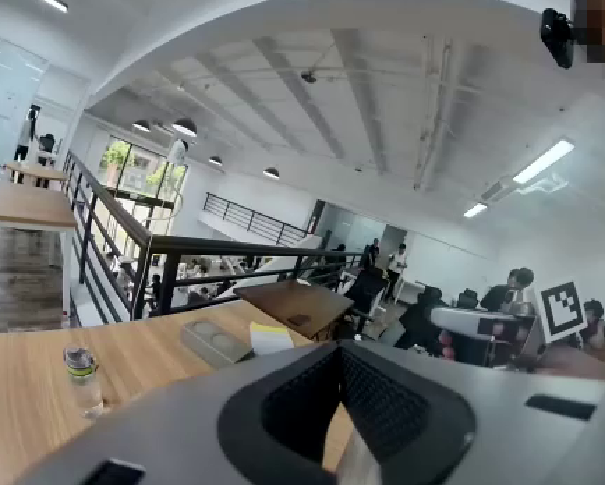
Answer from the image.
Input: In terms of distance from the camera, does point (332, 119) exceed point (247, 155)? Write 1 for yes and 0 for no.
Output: 0
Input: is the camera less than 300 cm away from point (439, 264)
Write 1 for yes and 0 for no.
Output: 0
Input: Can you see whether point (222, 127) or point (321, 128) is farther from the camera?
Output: point (222, 127)
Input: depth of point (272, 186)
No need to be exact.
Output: 671 cm
